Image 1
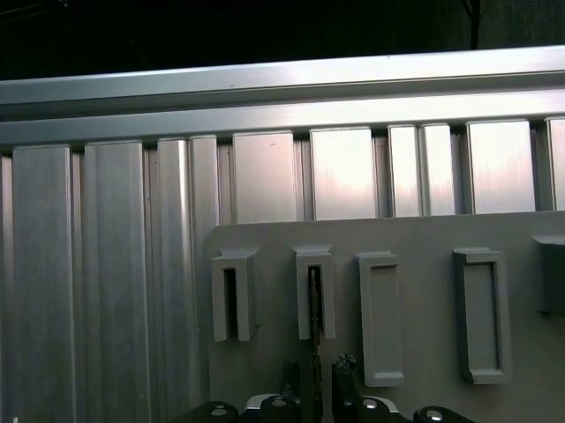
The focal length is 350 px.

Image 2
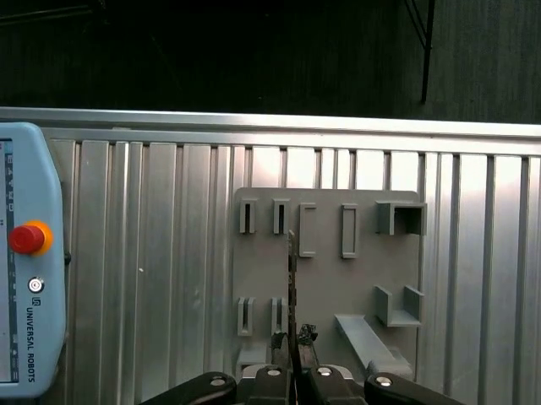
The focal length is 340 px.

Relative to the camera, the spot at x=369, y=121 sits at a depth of 379 mm.
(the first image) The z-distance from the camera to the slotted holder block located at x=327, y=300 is 150 mm.
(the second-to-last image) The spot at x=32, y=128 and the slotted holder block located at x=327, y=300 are 174 mm apart.
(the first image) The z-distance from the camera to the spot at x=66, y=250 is 181 mm.
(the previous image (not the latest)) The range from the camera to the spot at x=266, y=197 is 179 mm.
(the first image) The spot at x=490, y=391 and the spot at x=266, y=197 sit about 146 mm from each other.
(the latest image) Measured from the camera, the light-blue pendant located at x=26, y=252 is 331 mm away.
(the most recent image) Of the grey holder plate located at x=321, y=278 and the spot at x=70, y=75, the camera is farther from the spot at x=70, y=75.
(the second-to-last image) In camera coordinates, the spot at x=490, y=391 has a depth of 169 mm.
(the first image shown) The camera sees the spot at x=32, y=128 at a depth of 182 mm.
